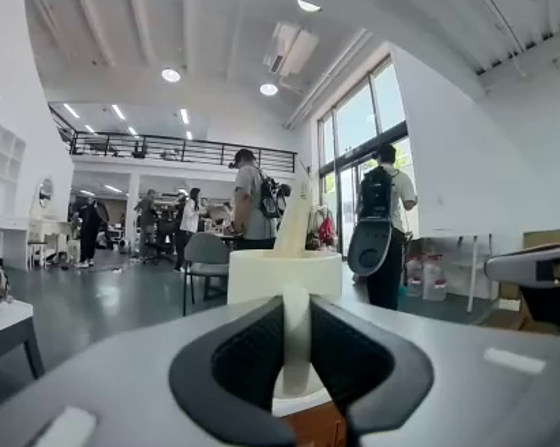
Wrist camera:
How far into the scene is the point at (256,113), counting from the camera?
A) 1.73m
B) 7.04m
C) 14.19m
D) 3.49m
B)
Tell me how far into the scene the point at (442,237) sits, measured from the camera.
A) 2.17m
B) 3.90m
C) 1.21m
D) 0.68m
A)
What's the camera's distance to the point at (409,277)?
A) 1.24m
B) 0.64m
C) 2.38m
D) 0.34m
C)
Between the point at (447,41) and the point at (160,278), how much farther out is the latter?
A) 2.93m
B) 4.42m
C) 1.94m
D) 6.69m
C)
Of the point at (119,130) and the point at (135,192), which one is farther from the camera?
A) the point at (135,192)
B) the point at (119,130)
B)
